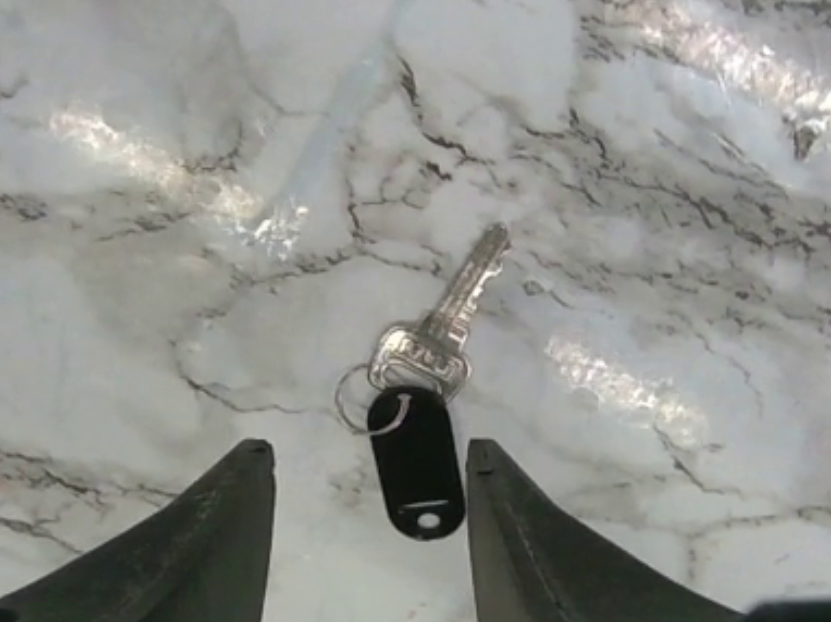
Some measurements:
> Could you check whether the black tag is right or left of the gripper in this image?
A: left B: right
B
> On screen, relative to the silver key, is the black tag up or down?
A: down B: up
A
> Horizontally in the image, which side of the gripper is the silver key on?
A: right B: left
A
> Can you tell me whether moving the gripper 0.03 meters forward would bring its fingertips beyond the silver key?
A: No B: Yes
A
